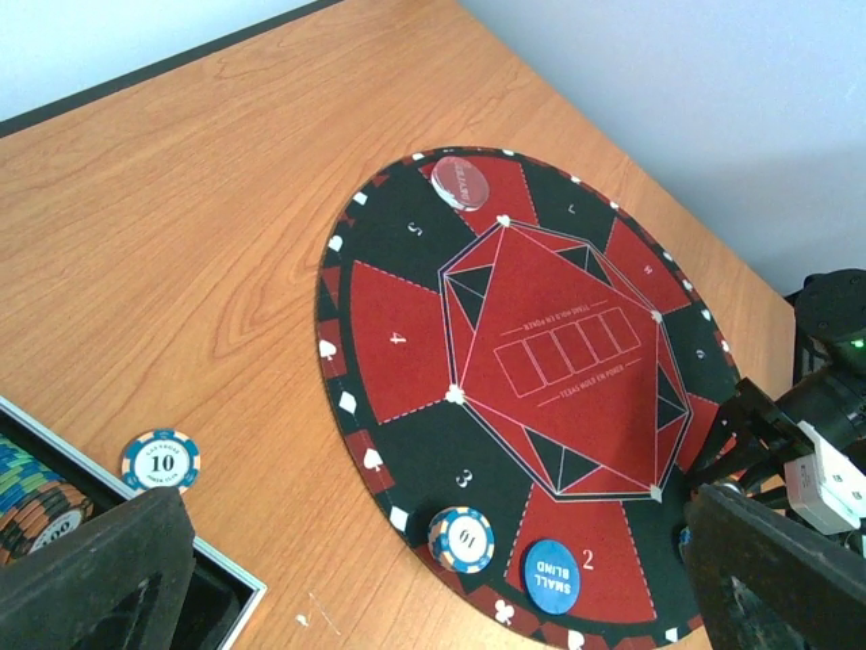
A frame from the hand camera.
Determine whether the chip @ 160,459 is positioned to the right of the gripper in the frame. Answer: No.
Measured only along the gripper's pointing direction, how far away from the fingertips is the chip @ 160,459 in mm? Answer: 165 mm.
